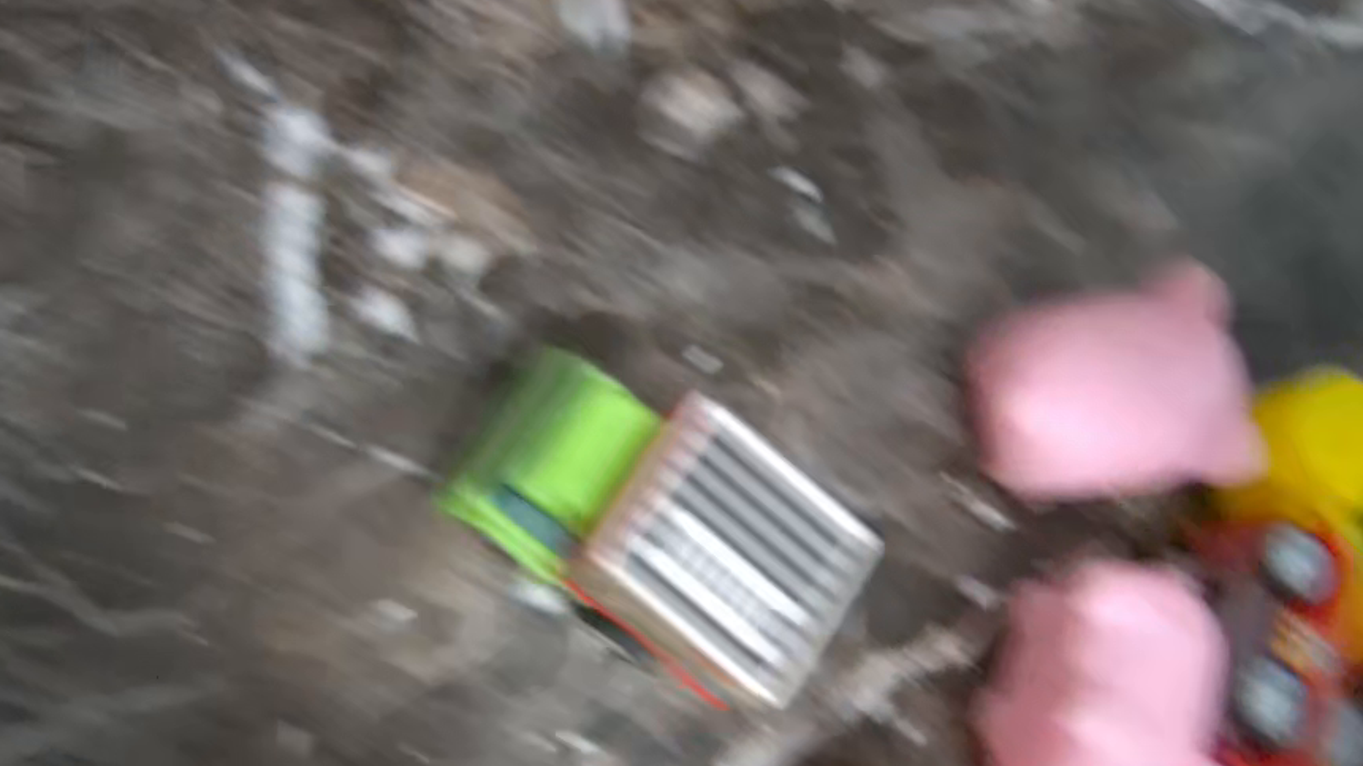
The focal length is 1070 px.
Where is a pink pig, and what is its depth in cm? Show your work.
Position in the image: (1104, 379)
Edge pixels: (979, 427), (1243, 364)
Span in the image = √((1243 - 979)² + (427 - 364)²) = 271 px
Real span ≈ 4.4 cm
Distance from the camera = focal length × real span / span in the image = 1070 × 4.4 / 271 = 17.4 cm
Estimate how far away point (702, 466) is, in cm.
13.8
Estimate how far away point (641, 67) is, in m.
0.183
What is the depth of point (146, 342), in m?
0.159
